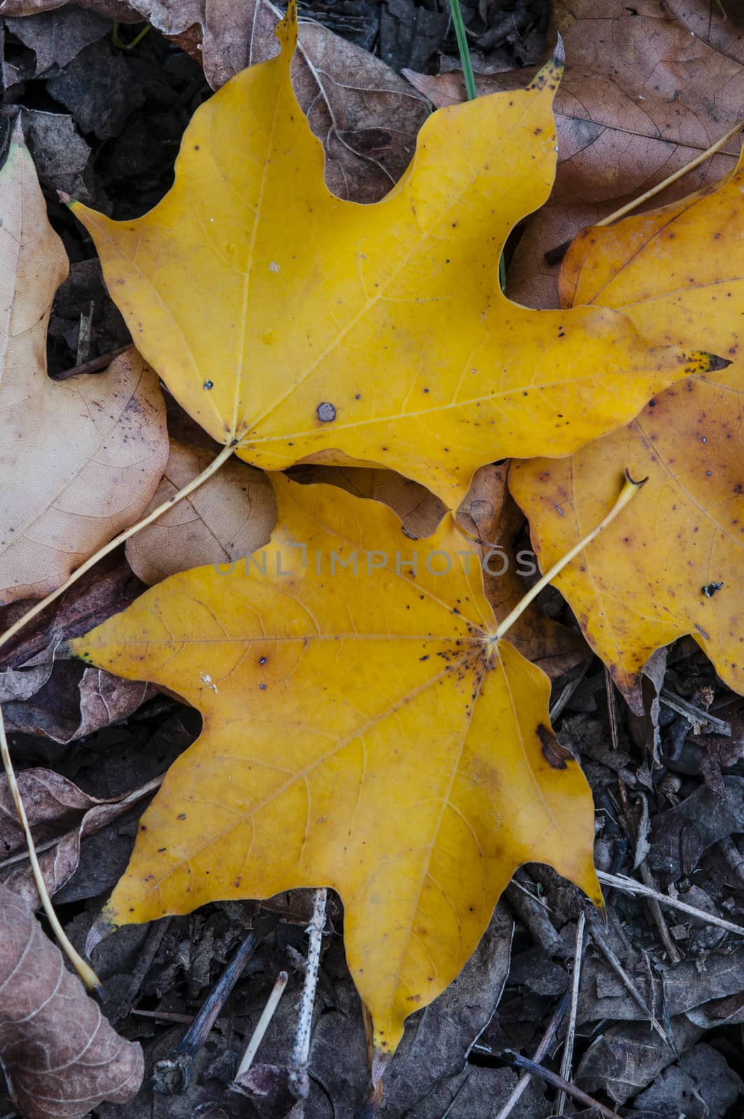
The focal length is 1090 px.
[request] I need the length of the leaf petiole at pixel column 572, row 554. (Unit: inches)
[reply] 1.7 in
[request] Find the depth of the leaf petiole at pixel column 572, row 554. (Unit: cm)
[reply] 21.1 cm
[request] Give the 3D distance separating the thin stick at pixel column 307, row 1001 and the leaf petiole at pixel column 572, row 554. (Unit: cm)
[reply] 9.8 cm
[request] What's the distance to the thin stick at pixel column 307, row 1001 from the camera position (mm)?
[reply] 202 mm
